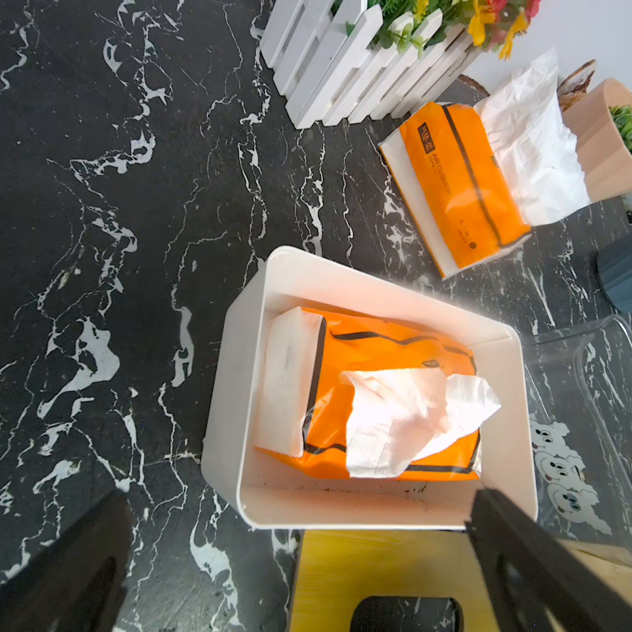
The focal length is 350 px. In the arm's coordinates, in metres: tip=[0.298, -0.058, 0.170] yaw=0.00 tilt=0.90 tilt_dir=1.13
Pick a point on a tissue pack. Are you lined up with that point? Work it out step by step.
Tissue pack: pixel (387, 351)
Spot straight below the gripper: (189, 464)
Gap right in the image: about 0.104 m
Gap up in the image: about 0.066 m
Image right, in the arm's axes = (cos(yaw), sin(yaw)) = (cos(0.00), sin(0.00)) = (1.000, 0.000)
Image up, in the arm's axes = (-sin(yaw), cos(yaw)) = (0.000, 1.000)
Move = gap right * image right + gap up * image up = 0.104 * (1.000, 0.000) + 0.066 * (0.000, 1.000) = (0.104, 0.066) m
Target = tip + move = (0.298, -0.058) + (0.104, 0.066) = (0.402, 0.008) m
Length of the move = sqrt(0.104^2 + 0.066^2) = 0.123 m
Lined up (within 0.02 m)? 0.123 >= 0.02, so no
